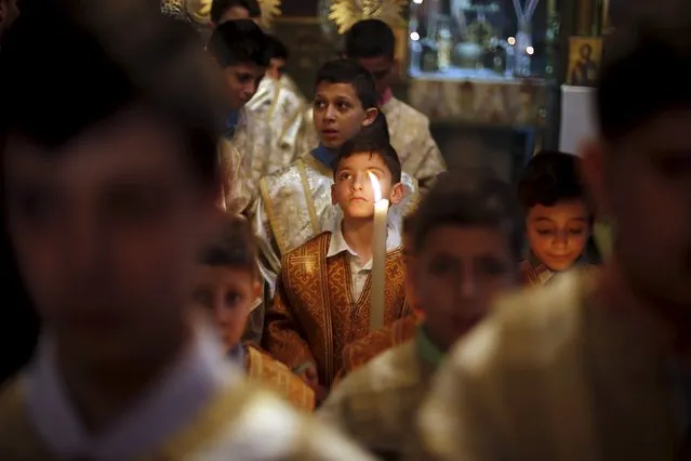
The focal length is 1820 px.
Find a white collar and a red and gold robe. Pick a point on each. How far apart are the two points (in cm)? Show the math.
White collar: at (344, 245), depth ≈ 462.1 cm
Red and gold robe: at (324, 307), depth ≈ 460.7 cm
Gap across the image ≈ 16.6 cm
Depth gap = 462.1 − 460.7 = 1.4 cm
Straight-line distance = √(gap across the image² + depth gap²) = √(16.6² + 1.4²) = 16.7 cm
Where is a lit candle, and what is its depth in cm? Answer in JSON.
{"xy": [379, 255], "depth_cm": 363.7}
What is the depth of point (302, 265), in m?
4.686
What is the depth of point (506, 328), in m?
2.736
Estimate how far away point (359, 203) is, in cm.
453.2
